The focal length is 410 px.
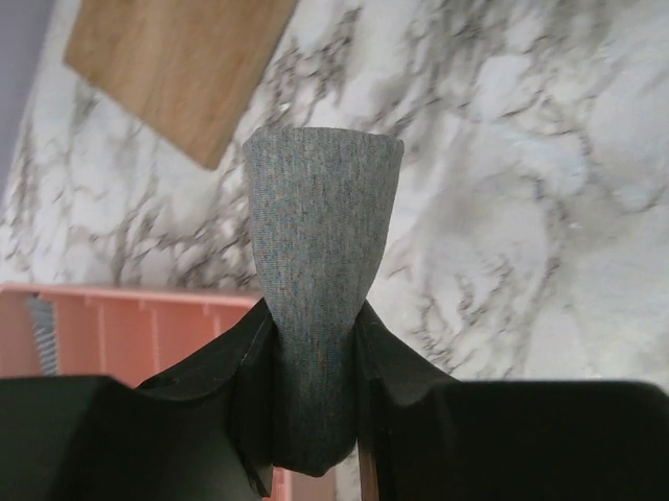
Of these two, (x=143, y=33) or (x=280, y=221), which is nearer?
(x=280, y=221)

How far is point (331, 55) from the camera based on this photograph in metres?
0.306

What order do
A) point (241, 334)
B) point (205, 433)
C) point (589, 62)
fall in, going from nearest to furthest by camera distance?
point (205, 433) < point (241, 334) < point (589, 62)

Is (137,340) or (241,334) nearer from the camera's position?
(241,334)

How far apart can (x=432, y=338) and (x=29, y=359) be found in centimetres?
37.4

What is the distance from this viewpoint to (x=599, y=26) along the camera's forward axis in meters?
0.238

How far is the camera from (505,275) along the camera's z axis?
0.877ft

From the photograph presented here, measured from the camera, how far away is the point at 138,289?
1.039ft

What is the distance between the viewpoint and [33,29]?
429 millimetres

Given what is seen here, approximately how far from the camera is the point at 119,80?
1.253ft

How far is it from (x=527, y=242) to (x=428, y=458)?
248mm

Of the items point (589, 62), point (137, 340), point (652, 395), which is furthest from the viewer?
point (137, 340)

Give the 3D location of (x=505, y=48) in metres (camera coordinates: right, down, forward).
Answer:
(0.107, -0.132, 0.259)

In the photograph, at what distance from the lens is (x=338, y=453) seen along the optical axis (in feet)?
0.382

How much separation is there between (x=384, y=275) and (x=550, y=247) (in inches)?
4.36

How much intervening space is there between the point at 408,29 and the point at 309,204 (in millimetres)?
234

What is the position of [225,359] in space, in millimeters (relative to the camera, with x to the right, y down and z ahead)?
(-23, 22, 85)

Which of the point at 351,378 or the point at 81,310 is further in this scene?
the point at 81,310

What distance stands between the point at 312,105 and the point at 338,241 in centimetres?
23.5

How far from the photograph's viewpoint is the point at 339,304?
0.367ft

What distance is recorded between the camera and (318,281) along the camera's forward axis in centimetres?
11.0

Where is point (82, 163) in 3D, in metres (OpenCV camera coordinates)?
(-0.268, -0.097, 0.426)

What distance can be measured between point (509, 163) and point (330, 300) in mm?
201
